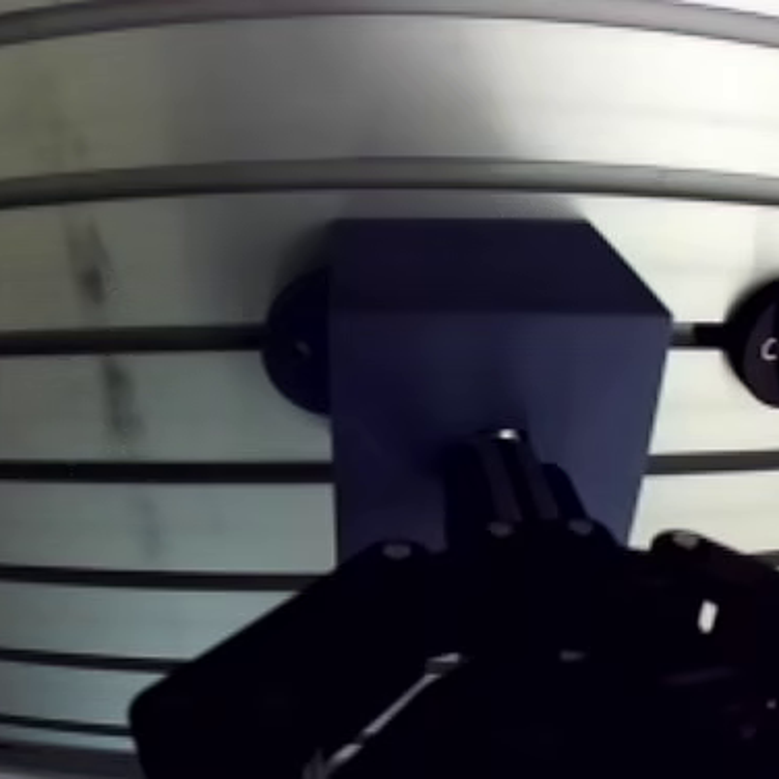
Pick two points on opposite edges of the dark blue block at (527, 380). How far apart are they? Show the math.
Real size ~ 7.3 cm
Endpoints: (330, 389), (659, 374)
Size in pixels = sqrt((659 - 330)**2 + (389 - 374)**2) = 329 px
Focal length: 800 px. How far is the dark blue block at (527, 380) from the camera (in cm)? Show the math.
Distance from the camera = focal length * real size / size in pixels = 800 * 7.3 / 329 = 17.8 cm
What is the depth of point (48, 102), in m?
0.204
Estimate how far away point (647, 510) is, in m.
0.277
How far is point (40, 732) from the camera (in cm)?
34.4
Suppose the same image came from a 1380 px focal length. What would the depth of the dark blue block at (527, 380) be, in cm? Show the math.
Distance from the camera = focal length * real size / size in pixels = 1380 * 7.3 / 329 = 30.6 cm
